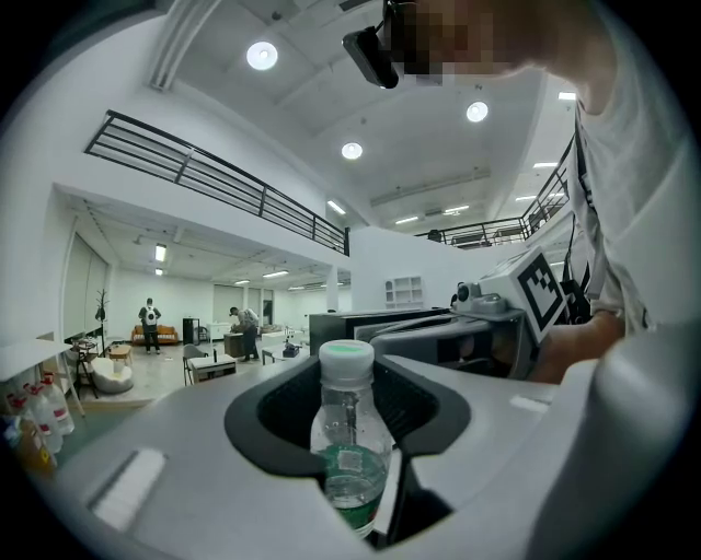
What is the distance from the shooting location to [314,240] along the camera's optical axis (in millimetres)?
4145

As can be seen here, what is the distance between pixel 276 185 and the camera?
3314 mm

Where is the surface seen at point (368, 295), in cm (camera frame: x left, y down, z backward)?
(-66.6, 53.8, -462.7)

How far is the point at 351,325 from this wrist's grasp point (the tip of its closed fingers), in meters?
0.295

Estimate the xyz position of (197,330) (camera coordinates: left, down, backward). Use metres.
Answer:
(5.636, 2.080, -4.972)

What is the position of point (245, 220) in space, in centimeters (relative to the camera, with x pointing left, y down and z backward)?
(162.7, -93.2, -242.7)

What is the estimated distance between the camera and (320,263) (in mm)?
4084

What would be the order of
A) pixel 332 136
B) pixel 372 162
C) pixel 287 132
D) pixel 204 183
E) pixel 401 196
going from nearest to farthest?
pixel 204 183, pixel 287 132, pixel 332 136, pixel 372 162, pixel 401 196

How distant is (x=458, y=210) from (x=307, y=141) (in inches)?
288.16

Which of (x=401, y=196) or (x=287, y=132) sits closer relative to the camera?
(x=287, y=132)

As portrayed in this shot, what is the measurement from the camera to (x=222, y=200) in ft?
7.271

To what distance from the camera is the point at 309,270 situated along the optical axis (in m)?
5.289

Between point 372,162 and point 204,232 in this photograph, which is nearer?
point 204,232

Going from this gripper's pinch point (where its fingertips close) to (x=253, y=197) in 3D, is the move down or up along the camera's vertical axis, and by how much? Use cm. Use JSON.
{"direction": "up", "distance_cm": 150.8}

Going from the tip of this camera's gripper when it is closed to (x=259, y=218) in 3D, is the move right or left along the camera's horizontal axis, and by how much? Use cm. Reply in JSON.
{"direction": "left", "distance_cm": 152.0}

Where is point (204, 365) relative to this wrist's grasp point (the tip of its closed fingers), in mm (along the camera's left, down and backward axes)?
(1884, 1141, -1555)

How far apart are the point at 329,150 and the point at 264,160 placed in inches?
88.06

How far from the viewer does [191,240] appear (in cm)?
247.5

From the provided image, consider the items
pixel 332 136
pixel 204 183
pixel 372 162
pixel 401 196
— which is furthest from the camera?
pixel 401 196

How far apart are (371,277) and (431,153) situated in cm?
448.0

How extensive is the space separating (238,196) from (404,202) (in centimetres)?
664.3

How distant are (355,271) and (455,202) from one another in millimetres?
6005

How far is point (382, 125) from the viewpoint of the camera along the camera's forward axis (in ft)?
11.503

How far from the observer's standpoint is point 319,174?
434.3cm

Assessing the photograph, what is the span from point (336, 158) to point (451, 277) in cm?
489.5

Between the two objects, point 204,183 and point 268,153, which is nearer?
point 204,183

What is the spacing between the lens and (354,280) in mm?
4967
